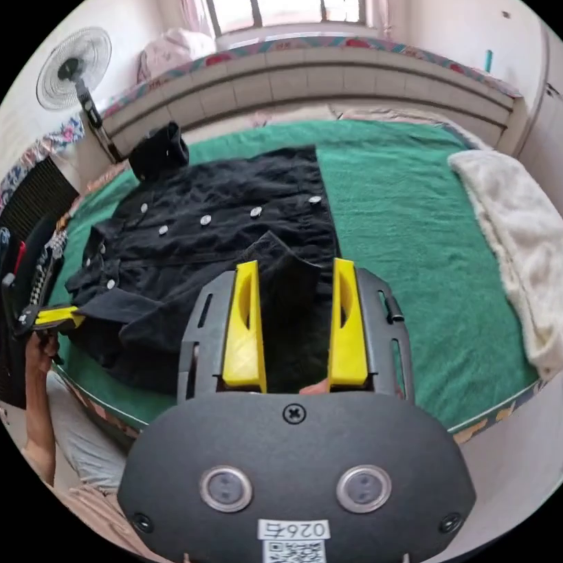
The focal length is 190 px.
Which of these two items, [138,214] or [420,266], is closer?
[420,266]

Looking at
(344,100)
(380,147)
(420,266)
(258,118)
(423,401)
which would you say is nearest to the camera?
(423,401)

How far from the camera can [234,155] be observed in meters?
0.889

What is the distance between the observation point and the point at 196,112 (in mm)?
1807

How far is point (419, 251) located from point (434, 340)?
0.889 feet

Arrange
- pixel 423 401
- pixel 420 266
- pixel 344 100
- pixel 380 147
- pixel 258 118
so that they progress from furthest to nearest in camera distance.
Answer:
pixel 344 100, pixel 258 118, pixel 380 147, pixel 420 266, pixel 423 401

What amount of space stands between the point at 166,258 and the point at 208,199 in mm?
298

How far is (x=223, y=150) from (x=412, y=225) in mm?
1053

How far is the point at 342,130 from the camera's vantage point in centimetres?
83.1

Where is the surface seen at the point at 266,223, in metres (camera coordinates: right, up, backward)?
(-0.050, 0.183, -0.596)

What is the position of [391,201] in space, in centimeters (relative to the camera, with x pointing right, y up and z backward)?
(39.4, 28.6, -58.6)

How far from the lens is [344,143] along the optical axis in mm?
782

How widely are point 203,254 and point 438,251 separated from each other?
2.529ft

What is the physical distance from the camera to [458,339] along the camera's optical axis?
361mm

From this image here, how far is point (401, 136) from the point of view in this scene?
0.753m

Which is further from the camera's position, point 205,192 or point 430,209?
point 205,192

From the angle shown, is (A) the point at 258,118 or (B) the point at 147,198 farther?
(A) the point at 258,118

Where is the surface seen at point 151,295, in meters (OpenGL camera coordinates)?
(-0.455, -0.055, -0.595)

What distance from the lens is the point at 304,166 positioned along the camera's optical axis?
68.9cm

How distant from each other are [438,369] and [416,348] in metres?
0.085

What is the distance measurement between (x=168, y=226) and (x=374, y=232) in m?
0.781

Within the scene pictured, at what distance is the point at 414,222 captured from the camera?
0.536 m

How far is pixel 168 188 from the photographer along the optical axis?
84.4cm
